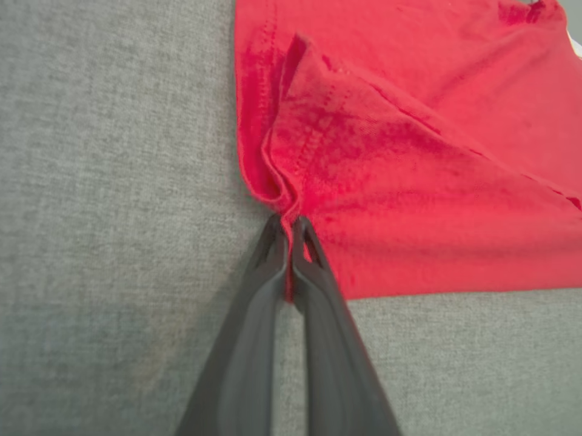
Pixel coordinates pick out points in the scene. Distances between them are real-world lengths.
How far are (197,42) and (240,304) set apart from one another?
8.9cm

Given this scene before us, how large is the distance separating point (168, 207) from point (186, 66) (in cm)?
4.9

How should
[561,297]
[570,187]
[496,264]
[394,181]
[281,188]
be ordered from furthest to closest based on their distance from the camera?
1. [570,187]
2. [561,297]
3. [496,264]
4. [394,181]
5. [281,188]

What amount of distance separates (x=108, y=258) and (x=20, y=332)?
0.084 feet

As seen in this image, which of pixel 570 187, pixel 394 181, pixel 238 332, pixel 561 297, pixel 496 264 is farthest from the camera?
pixel 570 187

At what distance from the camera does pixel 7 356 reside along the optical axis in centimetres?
6.5

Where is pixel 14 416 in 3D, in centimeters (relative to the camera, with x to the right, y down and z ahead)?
(-6.5, 4.8, 6.4)

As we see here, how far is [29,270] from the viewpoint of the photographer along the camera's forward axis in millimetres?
69

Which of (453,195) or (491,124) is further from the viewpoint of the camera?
(491,124)

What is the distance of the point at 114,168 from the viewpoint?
0.081 meters

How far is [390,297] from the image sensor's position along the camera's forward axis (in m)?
0.117

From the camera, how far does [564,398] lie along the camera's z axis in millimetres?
162

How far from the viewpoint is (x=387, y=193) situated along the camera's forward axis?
0.120 m

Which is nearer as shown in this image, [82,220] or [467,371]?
[82,220]

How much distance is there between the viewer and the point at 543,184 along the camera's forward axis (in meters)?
0.171

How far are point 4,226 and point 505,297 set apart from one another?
0.640 feet

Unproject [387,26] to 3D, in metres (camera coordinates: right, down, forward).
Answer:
(0.050, -0.100, 0.150)

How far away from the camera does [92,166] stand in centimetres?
7.8

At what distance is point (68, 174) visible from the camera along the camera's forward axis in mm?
75

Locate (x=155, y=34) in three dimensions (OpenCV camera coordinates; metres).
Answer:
(-0.045, -0.061, 0.093)

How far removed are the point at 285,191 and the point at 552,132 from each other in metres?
0.219

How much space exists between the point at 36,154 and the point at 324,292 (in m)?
0.083

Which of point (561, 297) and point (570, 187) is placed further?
point (570, 187)
